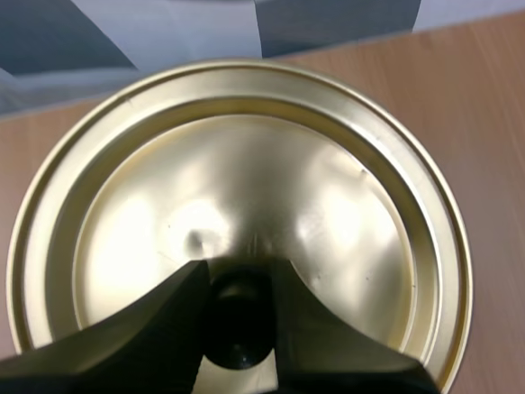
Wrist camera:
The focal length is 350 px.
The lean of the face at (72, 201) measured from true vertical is 30 degrees.
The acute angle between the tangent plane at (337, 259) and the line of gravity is 84 degrees.
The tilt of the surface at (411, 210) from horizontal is 54 degrees.
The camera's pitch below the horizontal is 81 degrees.
